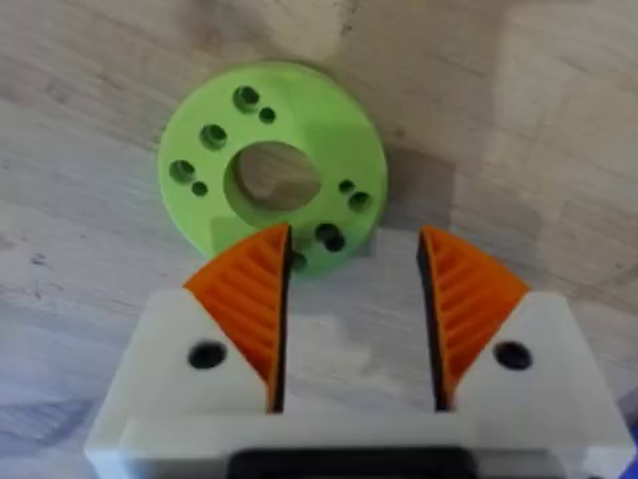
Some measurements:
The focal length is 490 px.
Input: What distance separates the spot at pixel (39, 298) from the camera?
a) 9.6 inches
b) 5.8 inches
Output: a
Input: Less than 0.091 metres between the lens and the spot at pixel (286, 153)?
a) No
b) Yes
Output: a
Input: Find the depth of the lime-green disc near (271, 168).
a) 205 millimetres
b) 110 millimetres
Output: a
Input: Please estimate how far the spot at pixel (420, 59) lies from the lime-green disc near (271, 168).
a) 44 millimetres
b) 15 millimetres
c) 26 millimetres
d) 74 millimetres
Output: d
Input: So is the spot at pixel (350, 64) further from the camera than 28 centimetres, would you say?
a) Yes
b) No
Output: b
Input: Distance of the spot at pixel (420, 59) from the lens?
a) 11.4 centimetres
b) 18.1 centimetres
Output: b
